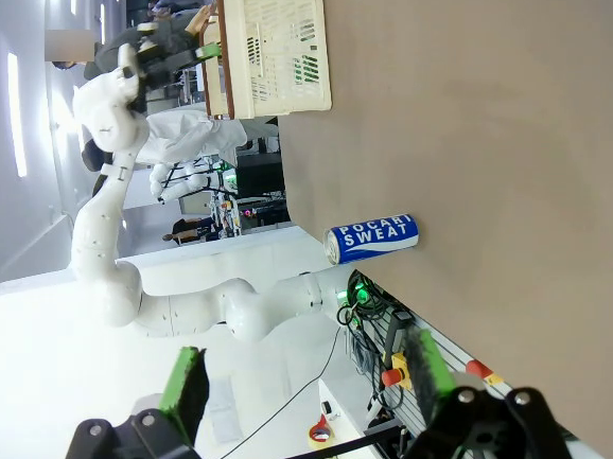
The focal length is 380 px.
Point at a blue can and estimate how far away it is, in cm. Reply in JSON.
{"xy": [379, 236], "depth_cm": 51.5}
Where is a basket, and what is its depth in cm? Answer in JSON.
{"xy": [270, 32], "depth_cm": 63.1}
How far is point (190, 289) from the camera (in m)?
1.956
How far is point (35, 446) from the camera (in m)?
1.789
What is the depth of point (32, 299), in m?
1.637
